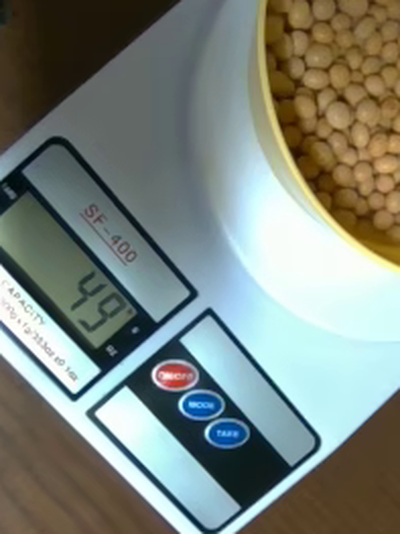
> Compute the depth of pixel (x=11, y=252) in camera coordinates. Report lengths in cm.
21.0
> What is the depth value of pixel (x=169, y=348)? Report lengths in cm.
22.3
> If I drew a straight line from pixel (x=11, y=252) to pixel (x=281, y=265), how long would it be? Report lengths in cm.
8.6
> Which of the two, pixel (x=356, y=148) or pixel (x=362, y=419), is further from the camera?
pixel (x=362, y=419)
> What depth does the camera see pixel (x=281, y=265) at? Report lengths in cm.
21.4
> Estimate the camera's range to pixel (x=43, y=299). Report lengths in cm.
21.4
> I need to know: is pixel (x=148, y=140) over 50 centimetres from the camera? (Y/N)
N
